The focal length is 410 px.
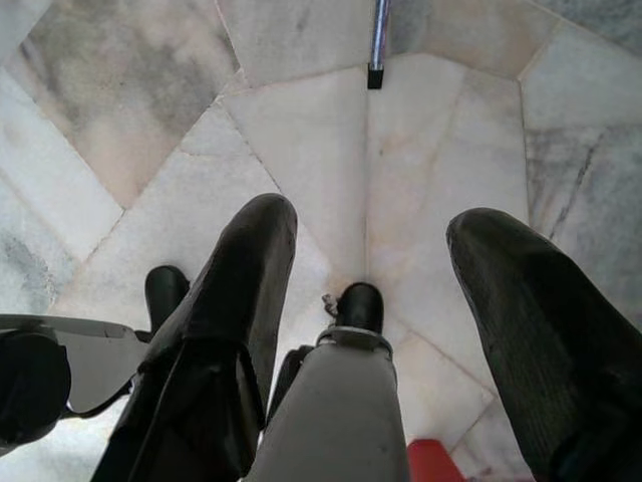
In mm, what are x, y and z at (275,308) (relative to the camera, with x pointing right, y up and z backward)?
(-9, -14, -78)

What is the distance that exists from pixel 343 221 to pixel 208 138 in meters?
0.251

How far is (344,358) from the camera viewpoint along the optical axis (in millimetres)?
265

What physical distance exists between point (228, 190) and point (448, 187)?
0.343m

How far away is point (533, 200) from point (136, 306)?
643 millimetres

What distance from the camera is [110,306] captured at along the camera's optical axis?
0.650 m

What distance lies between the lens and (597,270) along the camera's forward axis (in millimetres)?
614

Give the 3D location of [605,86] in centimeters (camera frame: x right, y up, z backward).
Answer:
(43.1, 22.5, -61.0)

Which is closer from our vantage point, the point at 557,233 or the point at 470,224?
the point at 470,224

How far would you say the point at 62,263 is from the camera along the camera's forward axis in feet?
2.146

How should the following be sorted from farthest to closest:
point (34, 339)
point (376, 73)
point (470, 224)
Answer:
1. point (376, 73)
2. point (34, 339)
3. point (470, 224)

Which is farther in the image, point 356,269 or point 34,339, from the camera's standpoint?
point 356,269

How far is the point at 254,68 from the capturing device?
634 millimetres

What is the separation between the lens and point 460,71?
0.617 meters

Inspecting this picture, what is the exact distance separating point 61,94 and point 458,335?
0.744m

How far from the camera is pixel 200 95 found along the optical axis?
0.640 meters

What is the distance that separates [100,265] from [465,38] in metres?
0.676

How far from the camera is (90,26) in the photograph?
653mm

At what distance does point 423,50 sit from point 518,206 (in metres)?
0.279

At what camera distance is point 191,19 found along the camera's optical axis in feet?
2.102

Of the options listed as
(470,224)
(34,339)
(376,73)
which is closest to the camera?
(470,224)

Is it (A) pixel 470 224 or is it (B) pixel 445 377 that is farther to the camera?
(B) pixel 445 377

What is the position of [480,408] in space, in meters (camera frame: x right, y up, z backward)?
(0.248, -0.268, -0.625)
